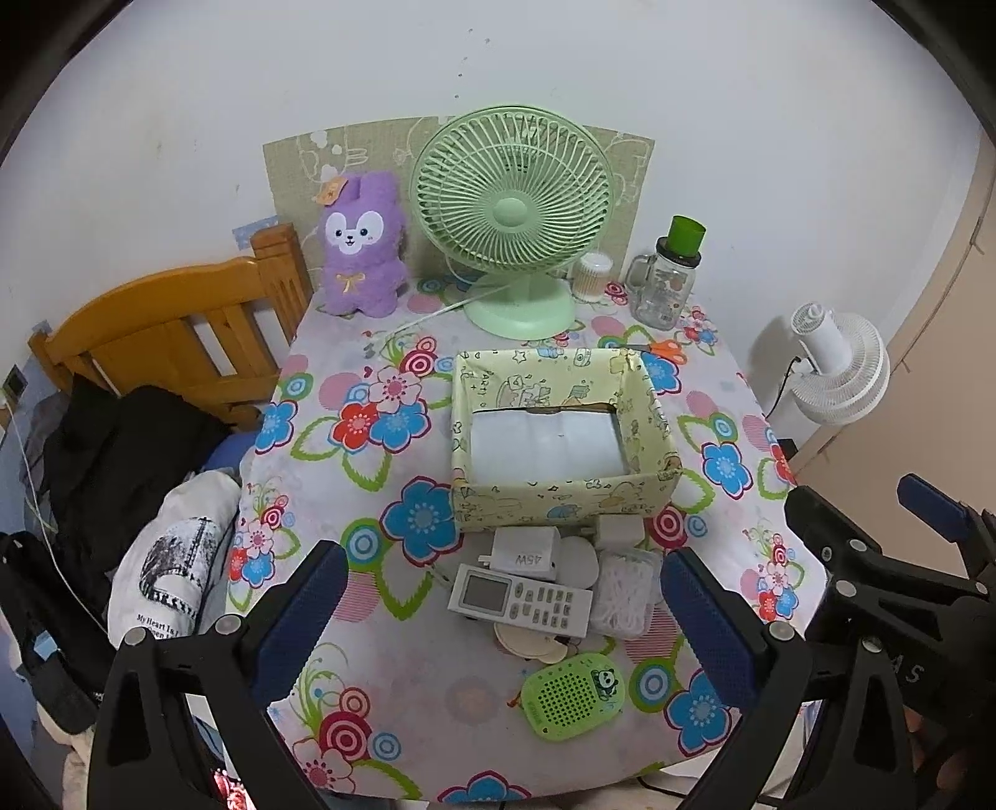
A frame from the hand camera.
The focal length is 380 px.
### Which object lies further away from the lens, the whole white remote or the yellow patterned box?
yellow patterned box

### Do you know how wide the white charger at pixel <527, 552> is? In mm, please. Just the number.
60

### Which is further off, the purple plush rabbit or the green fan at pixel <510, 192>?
purple plush rabbit

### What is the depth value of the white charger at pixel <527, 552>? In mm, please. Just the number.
325

